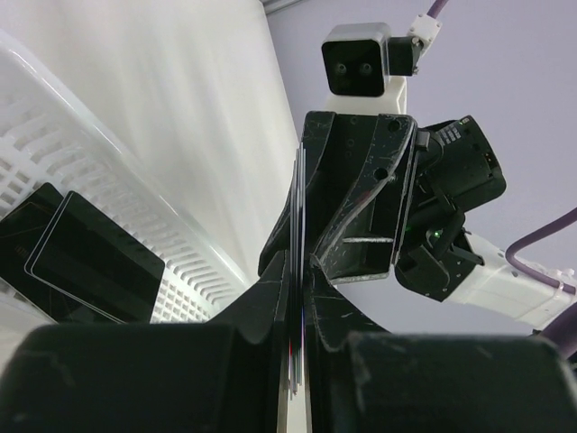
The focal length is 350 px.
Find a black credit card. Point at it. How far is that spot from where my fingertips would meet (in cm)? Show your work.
Where the fingertips would meet: pixel (295, 262), depth ≈ 14.9 cm
Black credit card: pixel (87, 257), depth ≈ 19.9 cm
Ahead = object depth − fingertip depth = 19.9 − 14.9 = 5.0 cm
Right of the fingertips ≈ -11.8 cm
Down from the fingertips ≈ 0.4 cm
Straight-line distance = √(ahead² + right² + down²) = √(5.0² + (-11.8)² + 0.4²) = 12.8 cm
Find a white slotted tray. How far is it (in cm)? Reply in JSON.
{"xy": [55, 143], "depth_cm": 18.7}
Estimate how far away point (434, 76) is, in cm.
67.8
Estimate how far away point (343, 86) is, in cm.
24.6
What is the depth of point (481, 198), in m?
0.291
